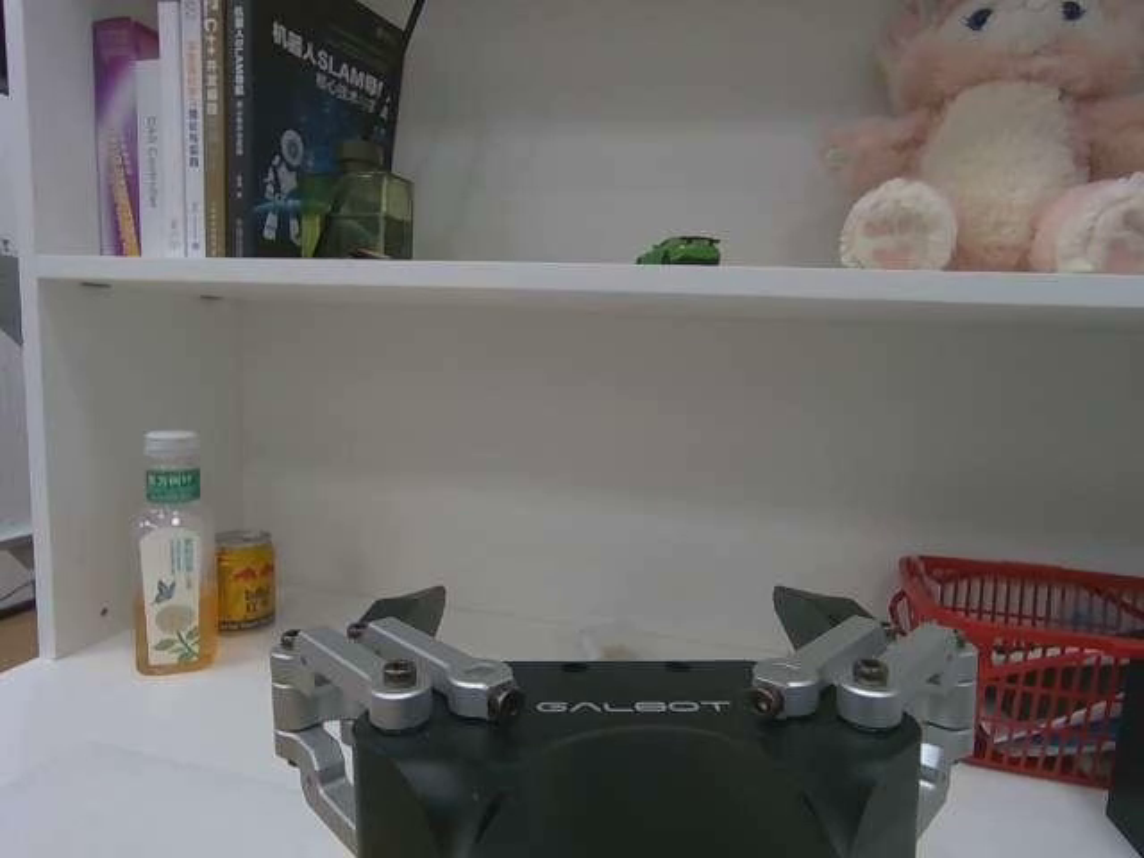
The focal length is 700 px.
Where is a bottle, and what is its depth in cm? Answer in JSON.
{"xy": [172, 576], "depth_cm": 58.2}
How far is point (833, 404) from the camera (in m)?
0.660
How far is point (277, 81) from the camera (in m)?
0.587
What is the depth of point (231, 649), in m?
0.645
